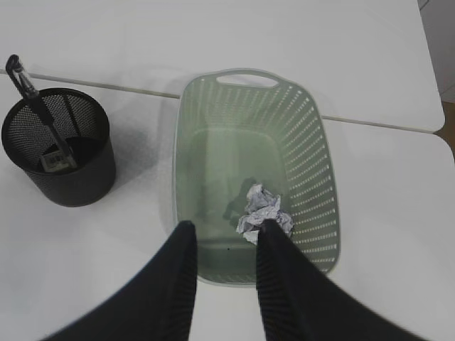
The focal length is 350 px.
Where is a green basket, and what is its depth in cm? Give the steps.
Pixel: (313, 178)
Endpoints: (173, 187), (331, 165)
Size in pixels = sqrt((331 - 173)**2 + (187 - 165)**2) = 160 px
Actual size ~ 17.2 cm
Distance from the camera = focal length * actual size / size in pixels = 350 * 17.2 / 160 = 37.6 cm
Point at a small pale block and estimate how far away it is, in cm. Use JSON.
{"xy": [55, 162], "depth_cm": 36.9}
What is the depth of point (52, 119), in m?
0.323
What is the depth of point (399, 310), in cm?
40.2
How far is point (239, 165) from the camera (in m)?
0.426
